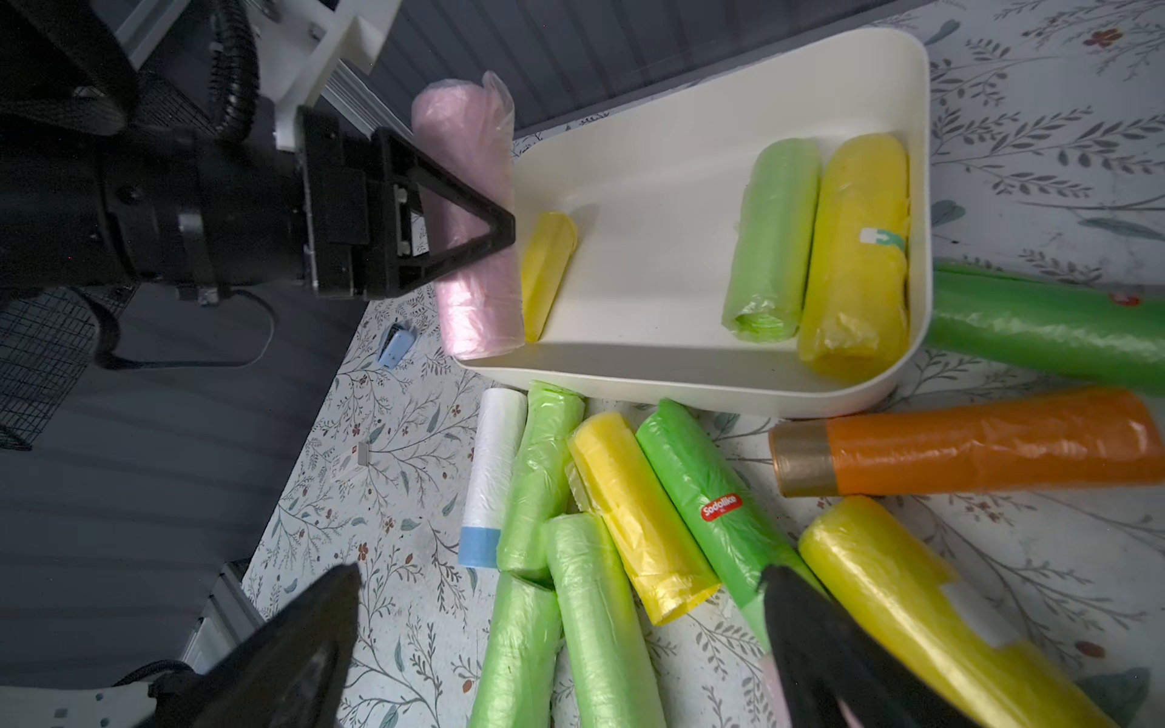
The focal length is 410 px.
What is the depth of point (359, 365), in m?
0.630
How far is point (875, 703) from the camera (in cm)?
6.3
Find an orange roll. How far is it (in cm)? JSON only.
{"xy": [1009, 443], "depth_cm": 19.3}
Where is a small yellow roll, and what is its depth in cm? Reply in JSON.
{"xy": [556, 233], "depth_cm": 42.8}
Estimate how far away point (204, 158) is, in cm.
14.3
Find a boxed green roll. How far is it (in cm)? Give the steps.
Position in the image: (742, 542)
Edge pixels: (695, 539), (750, 500)
Span in the image = √((750 − 695)² + (539 − 500)²) = 67 px
Physical span ≈ 4.0 cm
Distance = focal length × physical span ÷ span in the image = 410 × 4.0 ÷ 67 = 24.5 cm
